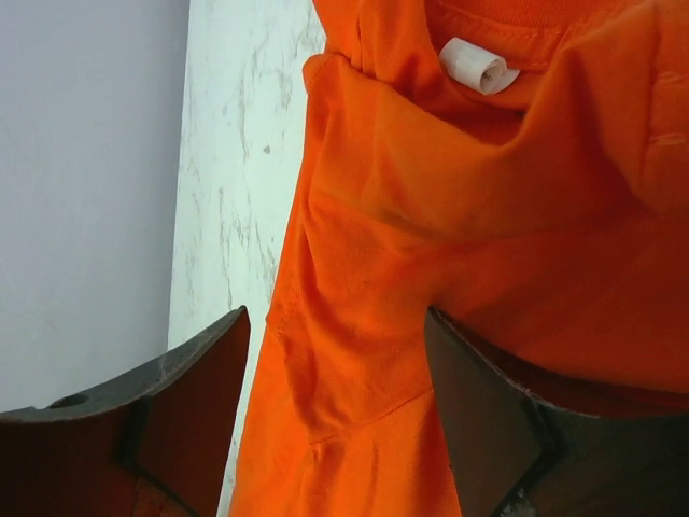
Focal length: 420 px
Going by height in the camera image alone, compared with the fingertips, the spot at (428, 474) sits lower.
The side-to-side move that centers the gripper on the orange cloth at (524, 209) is 4.9 centimeters right.
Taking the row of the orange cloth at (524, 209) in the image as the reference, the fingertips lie below it.
